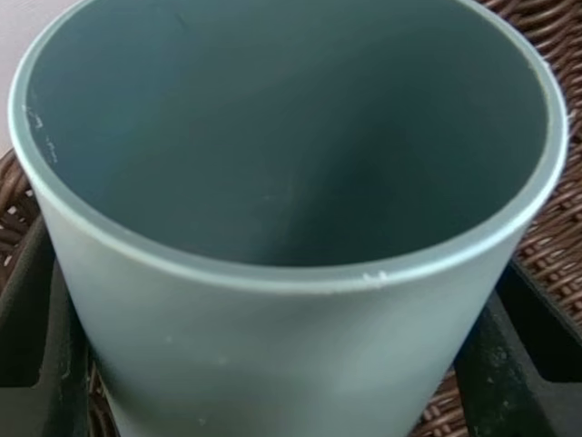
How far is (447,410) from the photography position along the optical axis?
190 mm

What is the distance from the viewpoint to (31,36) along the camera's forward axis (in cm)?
13.5

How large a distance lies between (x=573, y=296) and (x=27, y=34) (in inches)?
7.17

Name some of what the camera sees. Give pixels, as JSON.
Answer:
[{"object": "cup", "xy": [291, 367]}]

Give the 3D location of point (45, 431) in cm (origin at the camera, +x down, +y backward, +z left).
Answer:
(2.8, -7.2, 3.2)

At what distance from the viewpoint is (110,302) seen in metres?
0.069

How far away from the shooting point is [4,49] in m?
0.135

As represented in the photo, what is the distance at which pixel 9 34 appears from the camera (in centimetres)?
13.2

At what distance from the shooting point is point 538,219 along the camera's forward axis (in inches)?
8.56

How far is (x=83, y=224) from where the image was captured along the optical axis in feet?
0.200

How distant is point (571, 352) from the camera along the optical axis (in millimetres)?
97

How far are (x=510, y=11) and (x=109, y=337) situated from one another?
151 mm

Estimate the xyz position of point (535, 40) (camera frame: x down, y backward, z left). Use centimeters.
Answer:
(-5.4, -18.9, -7.4)
